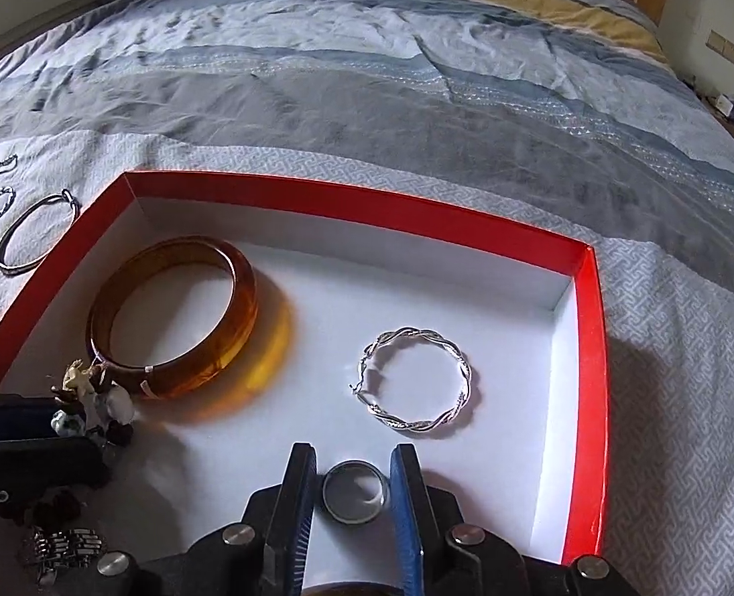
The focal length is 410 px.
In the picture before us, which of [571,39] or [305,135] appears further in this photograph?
[571,39]

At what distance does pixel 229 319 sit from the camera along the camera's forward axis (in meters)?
0.143

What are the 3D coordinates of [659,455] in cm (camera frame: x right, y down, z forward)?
(11.3, 5.5, 12.0)

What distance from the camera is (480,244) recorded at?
0.148 m

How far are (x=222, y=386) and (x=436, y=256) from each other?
0.304 ft

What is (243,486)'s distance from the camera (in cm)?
11.7

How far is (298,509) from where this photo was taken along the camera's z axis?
8.5 centimetres

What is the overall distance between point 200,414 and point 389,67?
1.176 ft

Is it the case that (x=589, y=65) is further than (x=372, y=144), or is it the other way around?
(x=589, y=65)

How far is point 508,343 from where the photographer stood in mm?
150

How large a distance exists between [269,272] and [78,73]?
561mm

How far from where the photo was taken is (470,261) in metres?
0.154

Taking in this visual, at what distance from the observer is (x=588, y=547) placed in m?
0.075

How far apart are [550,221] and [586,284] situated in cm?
8.5

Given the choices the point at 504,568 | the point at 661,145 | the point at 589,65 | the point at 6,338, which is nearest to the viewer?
the point at 504,568

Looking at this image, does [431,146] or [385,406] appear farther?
[431,146]

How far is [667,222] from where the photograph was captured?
221mm

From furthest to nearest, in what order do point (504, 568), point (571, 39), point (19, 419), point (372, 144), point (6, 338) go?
point (571, 39) > point (372, 144) > point (6, 338) > point (19, 419) > point (504, 568)

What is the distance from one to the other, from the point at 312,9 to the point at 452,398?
71.3cm

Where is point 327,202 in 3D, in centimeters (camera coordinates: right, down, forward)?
(-1.5, -3.7, 15.6)

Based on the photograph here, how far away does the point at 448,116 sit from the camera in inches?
11.12

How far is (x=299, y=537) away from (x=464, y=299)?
11.0 cm

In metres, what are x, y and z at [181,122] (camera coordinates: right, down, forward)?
(-0.136, -0.136, 0.269)
